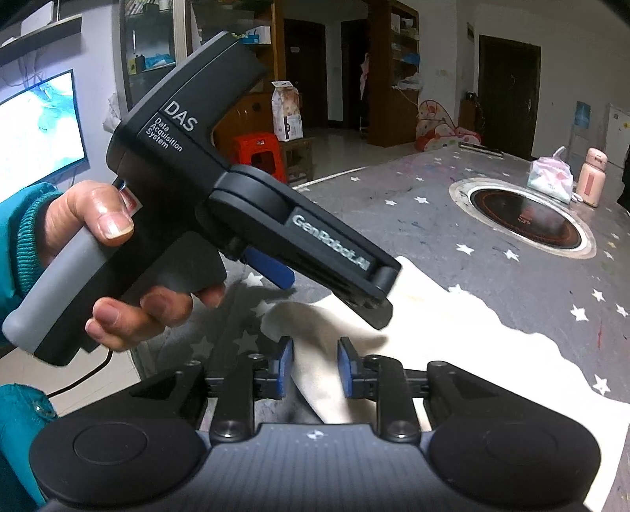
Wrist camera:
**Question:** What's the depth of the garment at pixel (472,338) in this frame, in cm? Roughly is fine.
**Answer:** Close to 19 cm.

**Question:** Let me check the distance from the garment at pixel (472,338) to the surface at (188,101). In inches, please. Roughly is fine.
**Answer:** 9 in or so.

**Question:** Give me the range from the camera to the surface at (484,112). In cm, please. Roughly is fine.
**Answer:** Its depth is about 350 cm.

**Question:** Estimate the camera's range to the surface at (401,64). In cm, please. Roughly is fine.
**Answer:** I'd estimate 308 cm.

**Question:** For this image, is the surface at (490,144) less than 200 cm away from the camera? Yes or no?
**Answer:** no

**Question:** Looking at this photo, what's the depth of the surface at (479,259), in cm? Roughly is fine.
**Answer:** Estimated at 31 cm.

